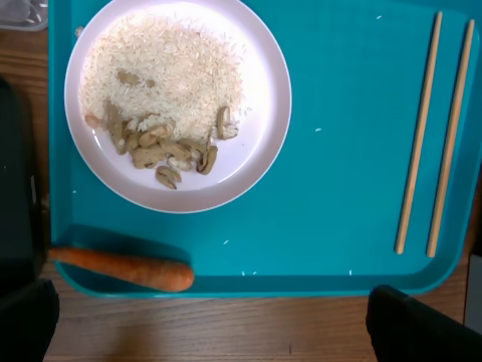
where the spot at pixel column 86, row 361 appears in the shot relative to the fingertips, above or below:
below
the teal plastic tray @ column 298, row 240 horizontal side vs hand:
right
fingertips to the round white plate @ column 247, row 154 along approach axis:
208 mm
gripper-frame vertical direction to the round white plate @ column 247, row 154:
down
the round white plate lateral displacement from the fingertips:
right 31 mm
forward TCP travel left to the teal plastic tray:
198 mm
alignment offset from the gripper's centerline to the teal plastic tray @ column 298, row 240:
right 85 mm, then down 125 mm
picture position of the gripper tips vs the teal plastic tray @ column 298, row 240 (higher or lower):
lower
